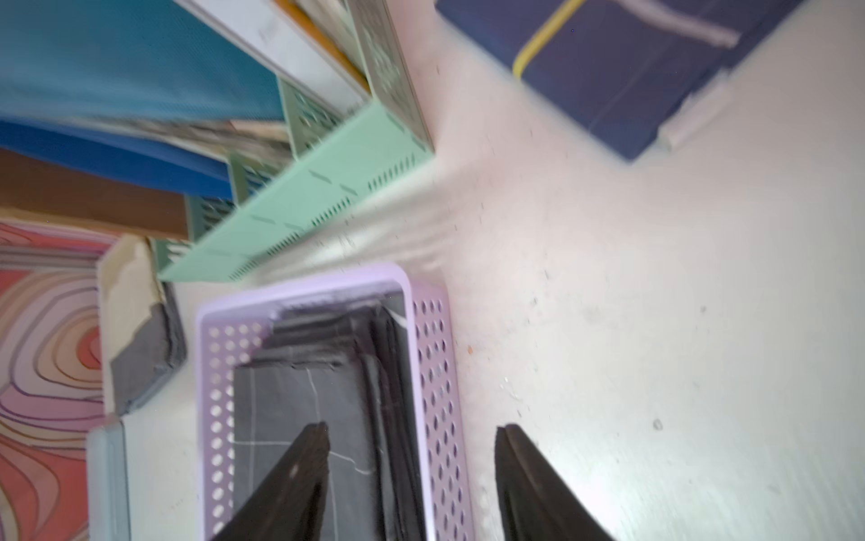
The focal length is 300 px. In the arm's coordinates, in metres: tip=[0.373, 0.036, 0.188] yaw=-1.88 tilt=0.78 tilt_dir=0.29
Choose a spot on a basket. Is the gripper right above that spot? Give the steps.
Basket: at (435, 356)
Spot straight below the gripper: (527, 371)
Error right in the image ≈ -0.058 m
Error up in the image ≈ 0.011 m
Image right, in the arm's axes = (cos(yaw), sin(yaw)) = (cos(-1.88), sin(-1.88)) = (-0.304, -0.953)
Image up, in the arm's axes = (-sin(yaw), cos(yaw)) = (0.953, -0.304)
Move = error right * image right + error up * image up = -0.058 * (-0.304, -0.953) + 0.011 * (0.953, -0.304) = (0.028, 0.052) m
Target = tip + move = (0.373, 0.036) + (0.028, 0.052) = (0.401, 0.088) m
Length of the move = sqrt(0.028^2 + 0.052^2) = 0.059 m
Lined up (within 0.02 m)? 0.059 >= 0.02, so no
